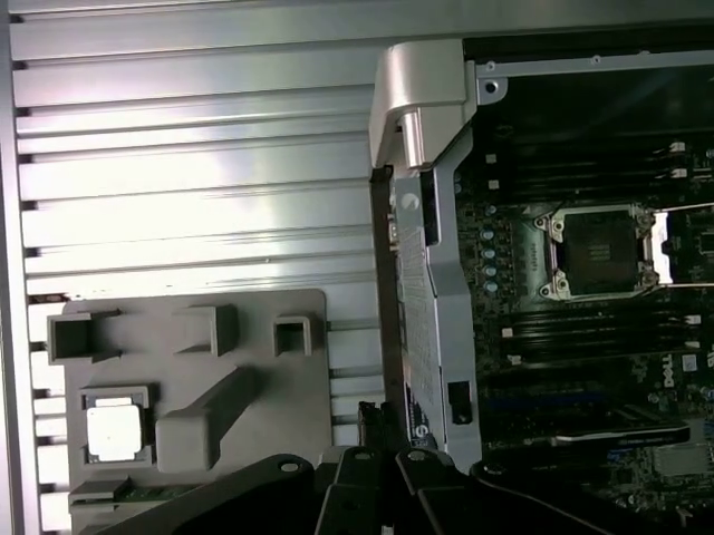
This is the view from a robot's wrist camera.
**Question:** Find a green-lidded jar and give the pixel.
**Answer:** I can't tell, because I don't see any green-lidded jar.

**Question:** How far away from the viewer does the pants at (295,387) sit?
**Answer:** I can't find the pants in this picture.

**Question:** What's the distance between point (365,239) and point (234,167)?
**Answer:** Somewhere around 12.5 cm.

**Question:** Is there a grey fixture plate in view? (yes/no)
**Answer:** yes

